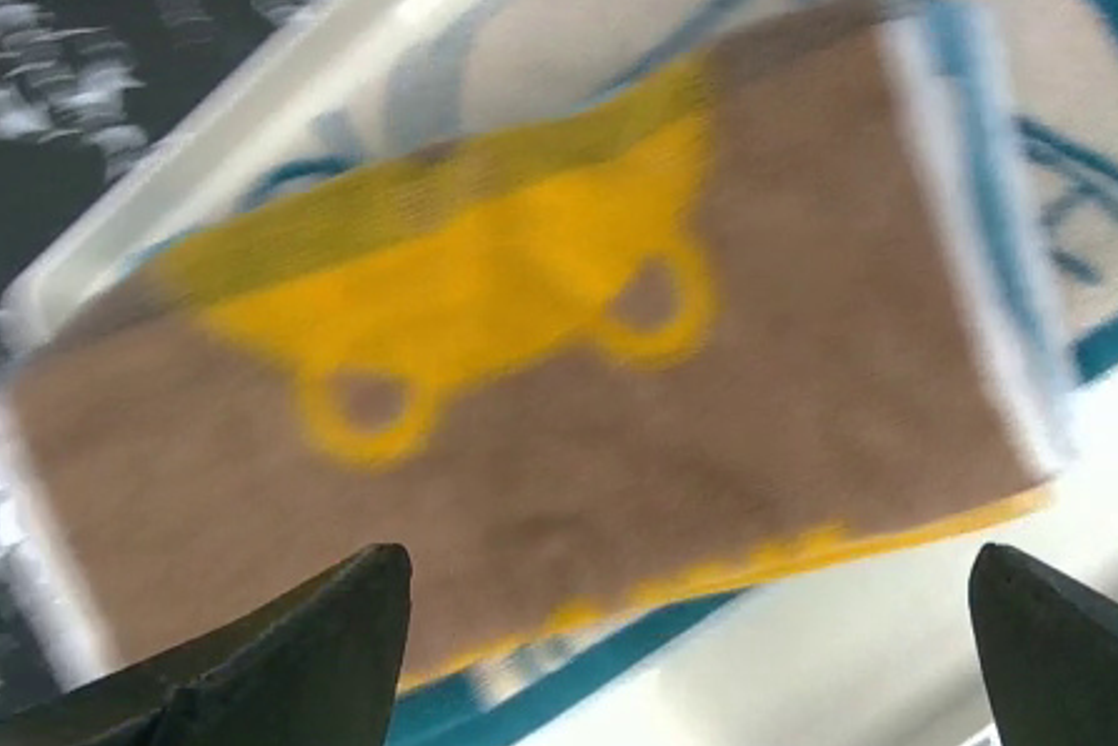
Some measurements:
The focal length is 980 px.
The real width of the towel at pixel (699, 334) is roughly 12.8 cm.
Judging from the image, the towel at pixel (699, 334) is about 25.9 cm long.
